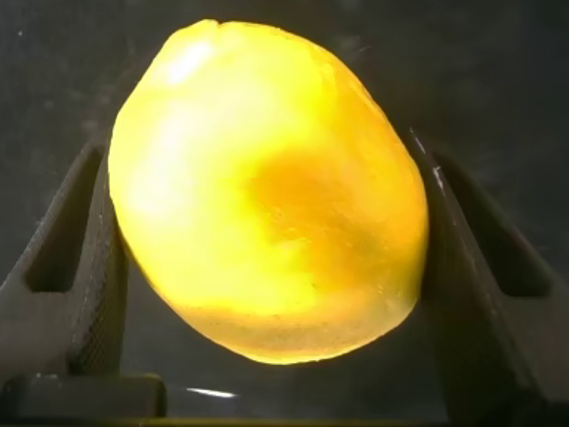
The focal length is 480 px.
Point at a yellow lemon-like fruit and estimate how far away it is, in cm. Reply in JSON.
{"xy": [265, 181], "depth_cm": 8.8}
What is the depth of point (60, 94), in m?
0.157
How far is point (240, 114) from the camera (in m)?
0.090
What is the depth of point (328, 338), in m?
0.100
